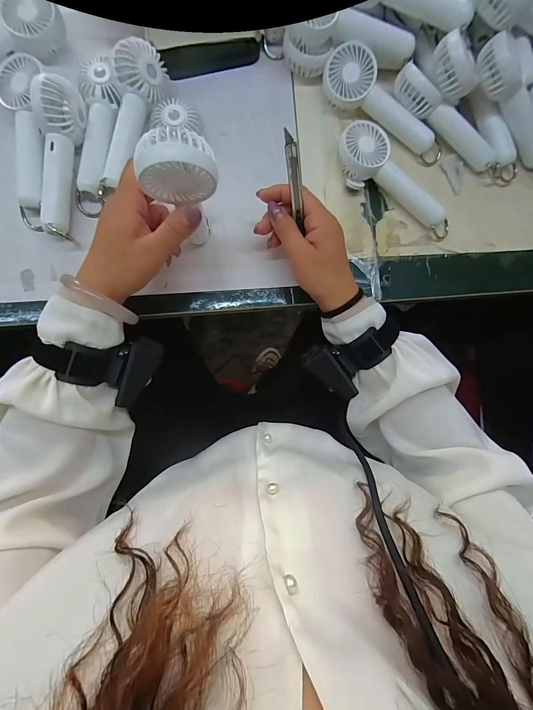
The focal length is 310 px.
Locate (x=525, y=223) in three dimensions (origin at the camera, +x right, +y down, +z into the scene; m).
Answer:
(0.317, -0.162, 0.379)

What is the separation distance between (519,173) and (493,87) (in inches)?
4.29

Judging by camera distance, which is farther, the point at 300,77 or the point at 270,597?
the point at 300,77

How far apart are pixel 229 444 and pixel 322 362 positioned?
13.1 cm

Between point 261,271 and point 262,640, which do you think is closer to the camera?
point 262,640

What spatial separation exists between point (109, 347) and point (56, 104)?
247 mm

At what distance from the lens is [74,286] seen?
261mm

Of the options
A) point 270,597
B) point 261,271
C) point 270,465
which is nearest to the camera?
point 270,597

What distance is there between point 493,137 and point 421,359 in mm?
297

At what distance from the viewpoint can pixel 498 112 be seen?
0.36m

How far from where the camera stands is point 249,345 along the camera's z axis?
1.10 m

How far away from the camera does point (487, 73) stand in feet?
1.10

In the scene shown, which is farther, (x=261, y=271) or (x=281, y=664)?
(x=261, y=271)

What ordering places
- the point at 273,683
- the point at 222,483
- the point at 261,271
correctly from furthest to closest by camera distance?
the point at 261,271, the point at 222,483, the point at 273,683

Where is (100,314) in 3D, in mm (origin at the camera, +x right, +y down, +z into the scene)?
(-142, -35, 264)

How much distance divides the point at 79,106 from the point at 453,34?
0.39 m

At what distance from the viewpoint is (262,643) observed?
0.502 ft

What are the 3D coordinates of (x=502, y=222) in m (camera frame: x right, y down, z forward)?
(0.284, -0.159, 0.373)

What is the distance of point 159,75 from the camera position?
1.064ft

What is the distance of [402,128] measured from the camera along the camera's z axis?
0.36m

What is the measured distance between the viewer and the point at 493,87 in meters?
0.33

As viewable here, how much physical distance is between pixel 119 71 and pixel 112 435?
1.229 ft

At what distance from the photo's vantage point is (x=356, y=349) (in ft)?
1.06
